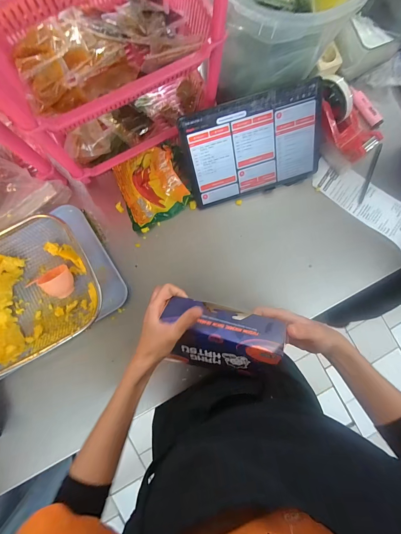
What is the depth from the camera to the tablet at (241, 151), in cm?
47.8
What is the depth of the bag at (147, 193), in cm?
48.9
